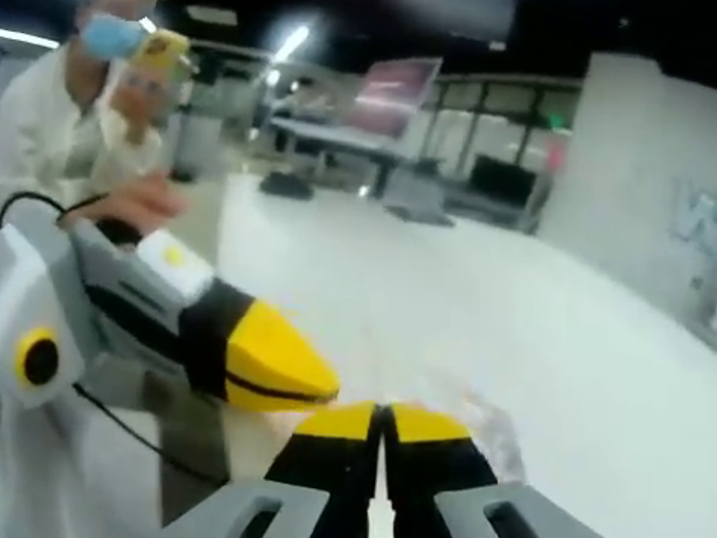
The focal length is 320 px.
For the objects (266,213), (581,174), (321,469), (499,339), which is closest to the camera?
(321,469)

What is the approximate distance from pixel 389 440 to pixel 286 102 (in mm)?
5053

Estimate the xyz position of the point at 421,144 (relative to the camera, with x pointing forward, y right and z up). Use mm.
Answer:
(4899, 1016, 2033)

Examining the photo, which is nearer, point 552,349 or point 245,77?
point 552,349

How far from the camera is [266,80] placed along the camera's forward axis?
421.6 centimetres

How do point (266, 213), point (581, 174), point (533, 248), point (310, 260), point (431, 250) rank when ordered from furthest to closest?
point (581, 174) > point (533, 248) > point (431, 250) > point (266, 213) > point (310, 260)

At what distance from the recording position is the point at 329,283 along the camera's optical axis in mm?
306

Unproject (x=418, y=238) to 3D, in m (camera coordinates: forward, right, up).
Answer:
(0.560, 0.106, 0.055)

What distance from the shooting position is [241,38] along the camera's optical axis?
12.542 ft

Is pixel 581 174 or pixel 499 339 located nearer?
pixel 499 339

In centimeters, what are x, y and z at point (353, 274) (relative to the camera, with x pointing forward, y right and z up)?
(34.2, -0.6, -0.6)

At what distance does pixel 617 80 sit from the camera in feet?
6.070

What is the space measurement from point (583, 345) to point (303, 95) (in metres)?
5.011

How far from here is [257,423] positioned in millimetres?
139

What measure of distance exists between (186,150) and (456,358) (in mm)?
3724

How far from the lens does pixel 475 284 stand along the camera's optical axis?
423 millimetres

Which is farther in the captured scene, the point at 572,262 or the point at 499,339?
the point at 572,262

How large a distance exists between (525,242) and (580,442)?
91.8cm

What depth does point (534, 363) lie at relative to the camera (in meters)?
0.268

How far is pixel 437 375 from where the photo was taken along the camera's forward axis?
0.220 m

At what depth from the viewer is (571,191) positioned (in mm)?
2407

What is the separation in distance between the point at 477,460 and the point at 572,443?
0.176 metres

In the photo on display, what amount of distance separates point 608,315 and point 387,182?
0.686 m
